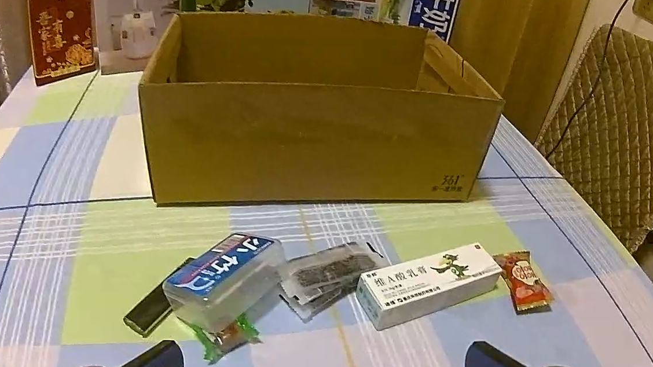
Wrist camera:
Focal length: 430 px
To grasp the white box @ (395,294), what opening width is needed, in inches? Don't use digits. Two inches.
Straight-line distance, the cardboard box @ (273,106) to the red candy wrapper @ (531,294), in inches? Don't use digits. Eleven inches.
